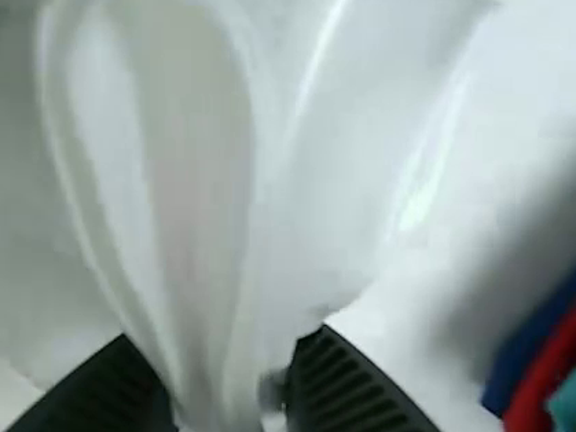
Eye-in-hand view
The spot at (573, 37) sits 21 cm from the camera.
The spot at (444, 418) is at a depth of 24 cm.
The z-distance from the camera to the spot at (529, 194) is 23 cm.
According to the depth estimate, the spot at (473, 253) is 23 cm from the camera.
